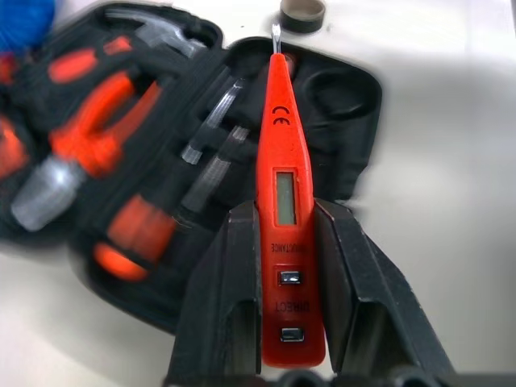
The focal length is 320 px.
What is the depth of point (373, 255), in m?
0.07
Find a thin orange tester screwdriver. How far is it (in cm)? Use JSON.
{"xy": [284, 202], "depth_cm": 8.9}
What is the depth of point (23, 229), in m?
0.17
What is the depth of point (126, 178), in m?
0.18
